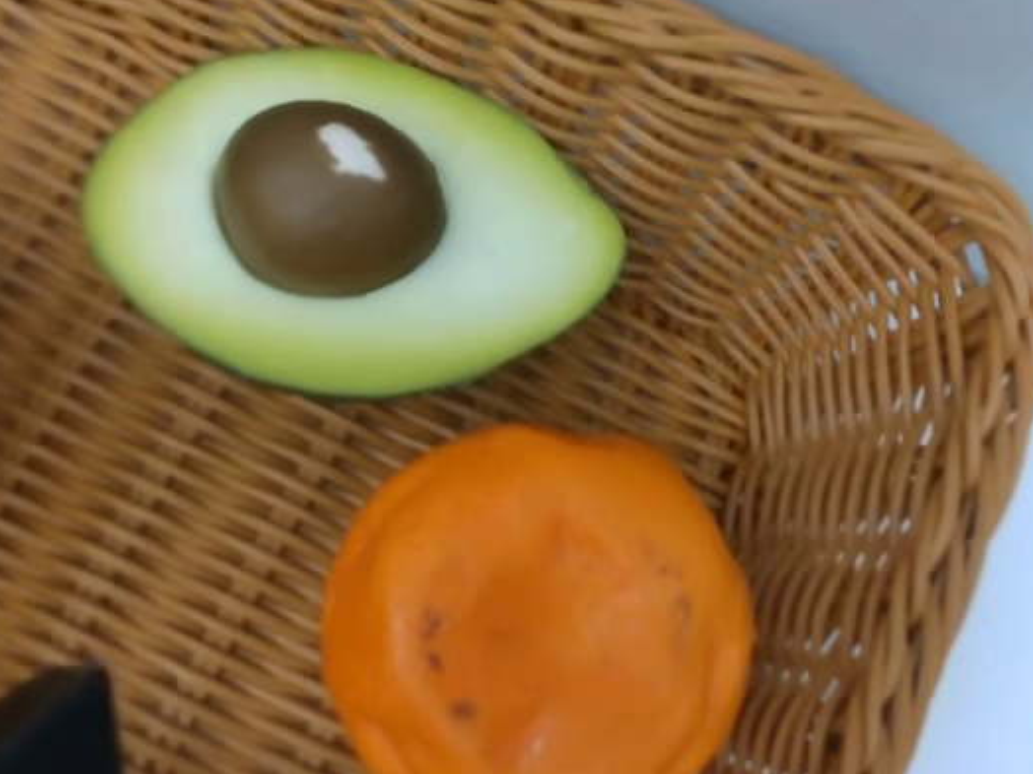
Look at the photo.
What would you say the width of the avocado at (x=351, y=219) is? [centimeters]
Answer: 8.4 cm or so.
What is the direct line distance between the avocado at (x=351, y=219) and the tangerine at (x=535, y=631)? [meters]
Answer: The distance is about 0.074 m.
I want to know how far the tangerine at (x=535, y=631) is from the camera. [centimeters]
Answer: The depth is 18.7 cm.
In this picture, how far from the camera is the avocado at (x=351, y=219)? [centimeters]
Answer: Estimated at 19.8 cm.
